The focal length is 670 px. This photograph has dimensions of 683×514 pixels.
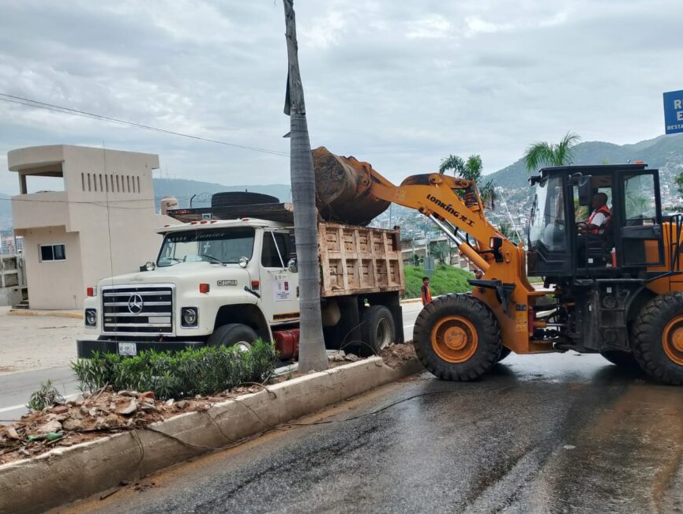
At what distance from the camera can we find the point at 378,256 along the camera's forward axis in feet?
39.2

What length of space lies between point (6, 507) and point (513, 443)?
4063 millimetres

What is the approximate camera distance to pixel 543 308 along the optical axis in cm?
930

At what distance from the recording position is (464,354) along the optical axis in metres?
9.12

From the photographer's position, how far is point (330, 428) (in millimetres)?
6761

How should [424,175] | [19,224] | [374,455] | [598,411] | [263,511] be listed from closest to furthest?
[263,511] < [374,455] < [598,411] < [424,175] < [19,224]

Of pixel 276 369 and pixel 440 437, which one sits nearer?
pixel 440 437

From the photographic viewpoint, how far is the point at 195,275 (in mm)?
8928

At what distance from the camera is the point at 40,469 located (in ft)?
15.4

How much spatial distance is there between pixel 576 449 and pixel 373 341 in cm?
571

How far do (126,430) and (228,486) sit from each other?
3.22 feet

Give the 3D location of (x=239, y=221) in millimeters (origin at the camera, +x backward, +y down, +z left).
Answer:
(-10077, -529, 1517)

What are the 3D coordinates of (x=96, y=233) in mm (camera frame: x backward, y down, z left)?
(-25080, -873, 9030)

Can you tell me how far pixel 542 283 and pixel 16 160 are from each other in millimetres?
21757

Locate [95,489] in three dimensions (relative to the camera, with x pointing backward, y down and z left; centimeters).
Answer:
(-504, 173, 183)

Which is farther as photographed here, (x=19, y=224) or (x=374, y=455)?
(x=19, y=224)

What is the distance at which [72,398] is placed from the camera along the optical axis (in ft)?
22.7

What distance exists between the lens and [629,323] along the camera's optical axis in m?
8.84

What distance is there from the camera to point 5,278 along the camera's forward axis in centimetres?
2955

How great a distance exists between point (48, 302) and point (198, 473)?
2254 cm

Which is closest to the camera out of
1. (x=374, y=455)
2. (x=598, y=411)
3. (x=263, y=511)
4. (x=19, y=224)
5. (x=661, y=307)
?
(x=263, y=511)

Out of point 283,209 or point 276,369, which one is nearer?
point 276,369

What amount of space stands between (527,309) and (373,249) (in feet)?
11.4
